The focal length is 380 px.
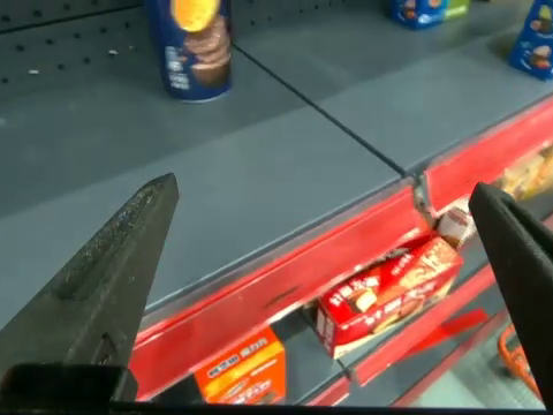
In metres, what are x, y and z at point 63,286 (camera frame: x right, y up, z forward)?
(-0.045, -0.017, 0.081)

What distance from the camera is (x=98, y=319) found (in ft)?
0.253

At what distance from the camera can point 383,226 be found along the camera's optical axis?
26.9 cm

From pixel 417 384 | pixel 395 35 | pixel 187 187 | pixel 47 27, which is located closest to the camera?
pixel 187 187

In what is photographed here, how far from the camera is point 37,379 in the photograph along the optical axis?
6.4 centimetres

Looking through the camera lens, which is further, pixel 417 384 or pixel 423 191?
pixel 417 384

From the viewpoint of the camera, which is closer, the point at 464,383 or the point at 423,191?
the point at 423,191

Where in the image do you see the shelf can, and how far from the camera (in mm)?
(192, 52), 302 mm

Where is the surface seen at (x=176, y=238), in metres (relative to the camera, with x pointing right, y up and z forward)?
(-0.062, -0.019, 0.237)

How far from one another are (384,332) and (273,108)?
0.465m

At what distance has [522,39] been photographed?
0.377m

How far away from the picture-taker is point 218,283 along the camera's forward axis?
21.4 centimetres

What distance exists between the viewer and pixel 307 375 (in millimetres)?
570

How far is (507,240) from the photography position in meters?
0.100

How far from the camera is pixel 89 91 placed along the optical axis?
34.9 centimetres

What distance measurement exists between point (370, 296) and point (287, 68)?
0.364m

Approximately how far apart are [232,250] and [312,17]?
33.1 centimetres

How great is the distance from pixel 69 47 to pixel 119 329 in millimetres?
350
